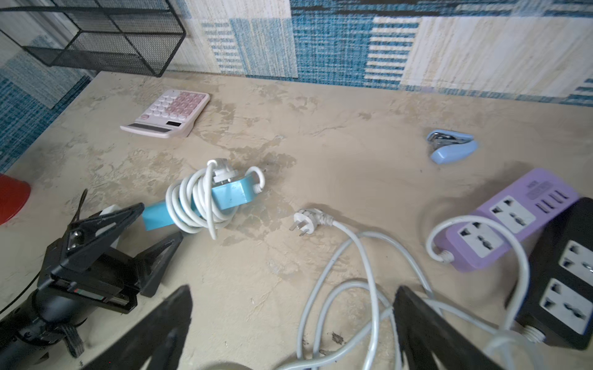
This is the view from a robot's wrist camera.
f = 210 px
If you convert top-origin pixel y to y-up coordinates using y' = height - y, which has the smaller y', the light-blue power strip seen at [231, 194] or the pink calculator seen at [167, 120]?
the light-blue power strip
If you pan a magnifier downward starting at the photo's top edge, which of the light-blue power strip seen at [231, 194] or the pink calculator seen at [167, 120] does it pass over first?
the pink calculator
